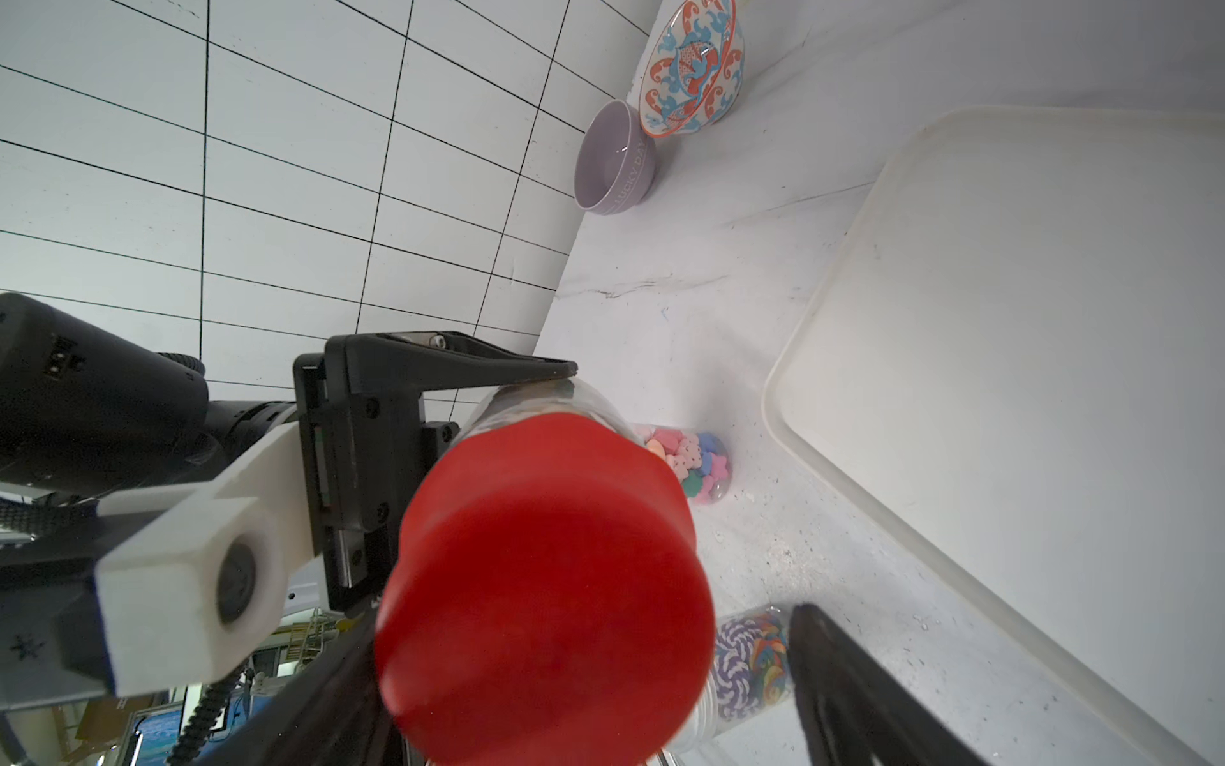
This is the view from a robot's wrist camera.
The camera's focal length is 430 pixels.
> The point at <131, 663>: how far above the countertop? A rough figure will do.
33 centimeters
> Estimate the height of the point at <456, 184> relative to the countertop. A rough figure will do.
17 centimeters
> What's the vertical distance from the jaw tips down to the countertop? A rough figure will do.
25 centimeters
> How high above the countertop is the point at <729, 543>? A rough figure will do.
0 centimeters
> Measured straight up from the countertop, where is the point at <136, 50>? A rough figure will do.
48 centimeters
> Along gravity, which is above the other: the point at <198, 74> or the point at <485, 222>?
the point at <198, 74>
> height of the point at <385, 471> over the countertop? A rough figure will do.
28 centimeters
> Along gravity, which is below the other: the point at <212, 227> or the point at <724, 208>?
the point at <724, 208>
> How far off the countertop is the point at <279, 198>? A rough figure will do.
36 centimeters
